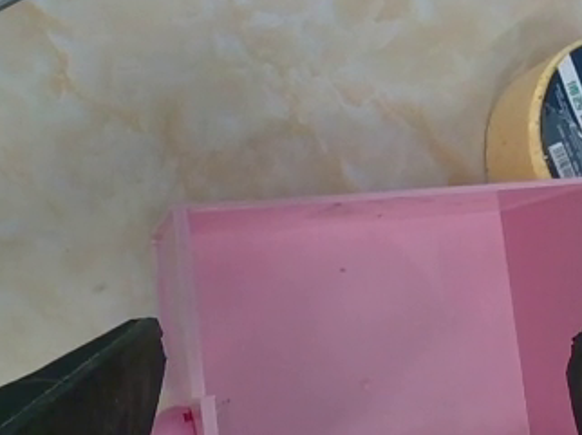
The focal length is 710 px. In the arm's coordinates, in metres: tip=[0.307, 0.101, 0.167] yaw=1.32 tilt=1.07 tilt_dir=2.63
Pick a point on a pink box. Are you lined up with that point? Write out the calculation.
Pink box: at (369, 430)
Spot straight below the gripper: (210, 349)
Offset right in the picture ≈ 0.070 m
Offset up in the picture ≈ -0.035 m
Picture right, in the arm's axes = (cos(yaw), sin(yaw)) = (cos(1.32), sin(1.32)) = (0.248, 0.969)
Picture up, in the arm's axes = (-sin(yaw), cos(yaw)) = (-0.969, 0.248)
Move = offset right × picture right + offset up × picture up = 0.070 × (0.248, 0.969) + (-0.035) × (-0.969, 0.248) = (0.051, 0.059) m
New position = tip + move = (0.307, 0.101) + (0.051, 0.059) = (0.358, 0.160) m
Distance to move = √(0.051² + 0.059²) = 0.078 m
Lined up (within 0.02 m)? 0.078 ≥ 0.02, so no
